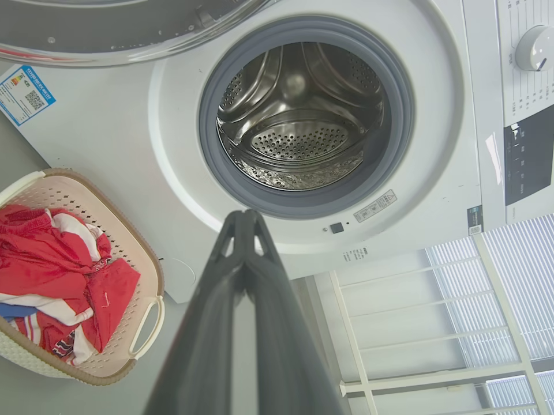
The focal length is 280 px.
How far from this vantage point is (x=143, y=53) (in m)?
0.232

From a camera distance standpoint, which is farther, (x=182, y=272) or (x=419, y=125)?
(x=182, y=272)

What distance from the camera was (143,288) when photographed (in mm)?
532

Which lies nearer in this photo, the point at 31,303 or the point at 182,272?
the point at 31,303

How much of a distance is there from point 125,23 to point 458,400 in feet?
7.321

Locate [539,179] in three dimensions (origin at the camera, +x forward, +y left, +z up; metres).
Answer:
(0.492, -0.446, 0.048)

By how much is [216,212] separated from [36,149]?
0.358 metres

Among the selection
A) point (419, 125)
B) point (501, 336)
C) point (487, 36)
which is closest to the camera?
point (487, 36)

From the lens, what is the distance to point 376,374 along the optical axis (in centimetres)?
183.3

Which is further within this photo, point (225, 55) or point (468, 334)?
point (468, 334)

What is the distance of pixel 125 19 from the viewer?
237 millimetres

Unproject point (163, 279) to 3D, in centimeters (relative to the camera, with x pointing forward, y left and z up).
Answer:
(53.3, 22.0, -13.9)

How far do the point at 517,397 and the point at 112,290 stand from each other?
6.952 feet

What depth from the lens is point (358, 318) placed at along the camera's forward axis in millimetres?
1948

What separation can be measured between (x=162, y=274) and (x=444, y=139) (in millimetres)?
545

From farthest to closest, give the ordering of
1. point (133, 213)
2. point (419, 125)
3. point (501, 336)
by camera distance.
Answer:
point (501, 336), point (133, 213), point (419, 125)

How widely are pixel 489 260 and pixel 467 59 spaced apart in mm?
1726

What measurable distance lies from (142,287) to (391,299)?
1742 mm

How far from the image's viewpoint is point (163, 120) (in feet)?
1.496

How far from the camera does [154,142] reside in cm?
46.5

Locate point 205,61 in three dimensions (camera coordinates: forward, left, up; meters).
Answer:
(0.405, 0.107, 0.217)

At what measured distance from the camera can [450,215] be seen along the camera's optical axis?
524mm

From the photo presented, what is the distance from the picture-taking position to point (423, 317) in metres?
1.804
